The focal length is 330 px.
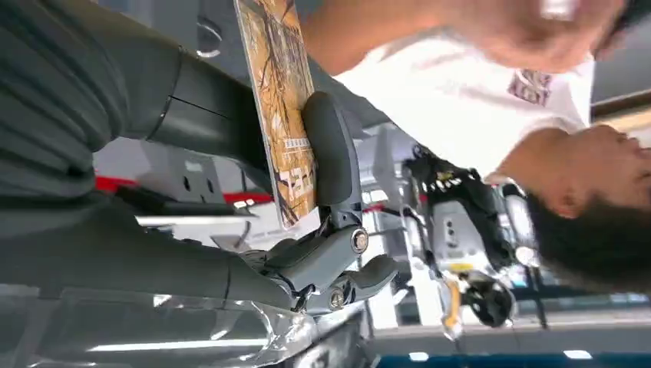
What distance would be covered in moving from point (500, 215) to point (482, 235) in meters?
0.151

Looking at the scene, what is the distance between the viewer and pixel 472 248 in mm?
1550

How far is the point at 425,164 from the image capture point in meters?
1.816

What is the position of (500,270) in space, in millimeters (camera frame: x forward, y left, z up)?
(1529, -806, -389)

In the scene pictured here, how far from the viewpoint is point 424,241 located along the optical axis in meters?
1.858

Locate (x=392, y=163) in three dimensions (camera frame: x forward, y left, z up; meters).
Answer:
(3.638, -0.728, 0.249)

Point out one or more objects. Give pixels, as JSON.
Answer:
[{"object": "printed yellow-brown card", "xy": [280, 100]}]

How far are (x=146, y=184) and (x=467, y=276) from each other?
1.478m

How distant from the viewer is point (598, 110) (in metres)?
2.013

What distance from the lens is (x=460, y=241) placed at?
159.7cm

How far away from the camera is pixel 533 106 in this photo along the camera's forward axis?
57.9 cm

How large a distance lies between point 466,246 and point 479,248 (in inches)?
2.36

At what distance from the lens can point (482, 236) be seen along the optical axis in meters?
1.536

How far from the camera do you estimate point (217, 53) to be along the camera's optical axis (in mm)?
1948

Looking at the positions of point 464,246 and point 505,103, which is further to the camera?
point 464,246

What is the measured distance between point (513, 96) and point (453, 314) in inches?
52.34
